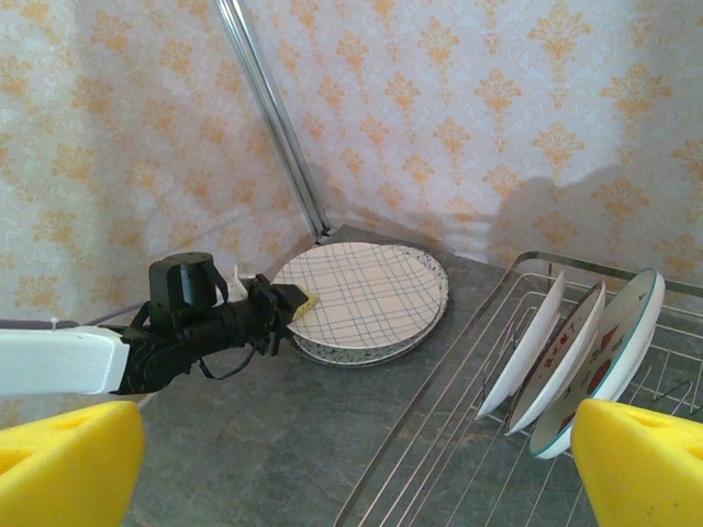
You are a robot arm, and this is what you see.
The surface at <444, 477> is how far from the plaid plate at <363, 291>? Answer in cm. 28.4 cm
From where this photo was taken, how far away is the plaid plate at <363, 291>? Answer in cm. Approximately 66.0 cm.
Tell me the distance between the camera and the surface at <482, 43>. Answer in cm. 48.3 cm.
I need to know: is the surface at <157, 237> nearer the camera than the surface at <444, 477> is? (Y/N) N
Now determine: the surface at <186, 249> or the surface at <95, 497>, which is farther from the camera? The more distant is the surface at <186, 249>.
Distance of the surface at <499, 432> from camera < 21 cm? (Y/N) N
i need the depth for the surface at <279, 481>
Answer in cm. It's 51.9 cm away.
